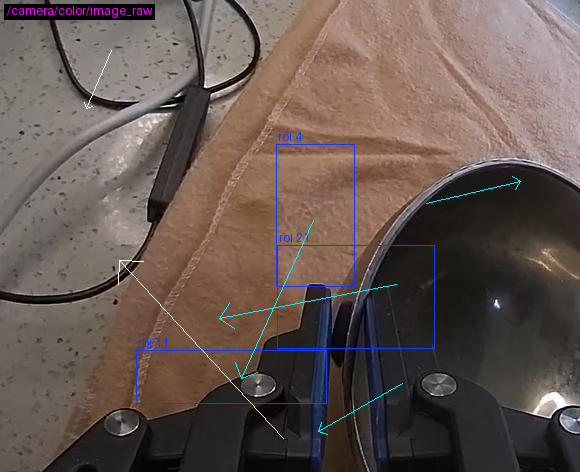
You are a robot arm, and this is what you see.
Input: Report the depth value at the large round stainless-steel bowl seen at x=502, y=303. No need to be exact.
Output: Roughly 17 cm
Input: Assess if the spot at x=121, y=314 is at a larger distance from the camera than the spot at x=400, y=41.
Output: No
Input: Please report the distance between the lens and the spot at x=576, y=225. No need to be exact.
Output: Roughly 16 cm
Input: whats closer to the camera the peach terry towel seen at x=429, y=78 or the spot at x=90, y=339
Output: The spot at x=90, y=339
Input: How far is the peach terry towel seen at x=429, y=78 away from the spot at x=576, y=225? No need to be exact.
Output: Roughly 12 cm
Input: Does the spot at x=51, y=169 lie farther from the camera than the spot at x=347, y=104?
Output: No
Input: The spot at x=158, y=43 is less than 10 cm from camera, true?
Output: No
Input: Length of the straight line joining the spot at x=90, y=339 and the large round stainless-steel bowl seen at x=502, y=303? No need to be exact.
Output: Roughly 18 cm
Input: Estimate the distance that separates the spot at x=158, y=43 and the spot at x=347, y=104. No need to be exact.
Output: Roughly 12 cm
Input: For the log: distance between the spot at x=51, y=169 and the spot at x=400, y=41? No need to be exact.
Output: Roughly 19 cm
